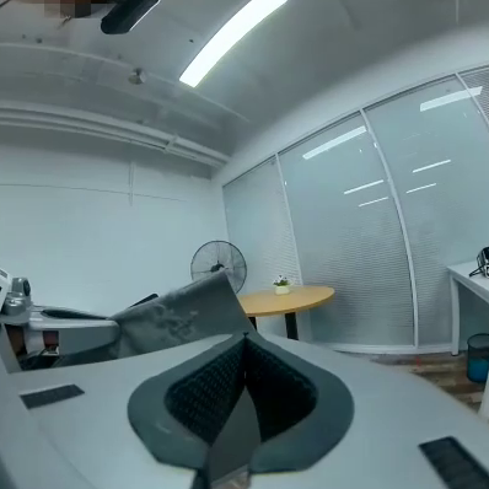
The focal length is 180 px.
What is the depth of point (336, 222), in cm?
175.1
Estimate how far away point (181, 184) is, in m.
2.71
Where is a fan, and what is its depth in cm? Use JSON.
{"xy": [213, 257], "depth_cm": 240.9}
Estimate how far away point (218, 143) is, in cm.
307.1
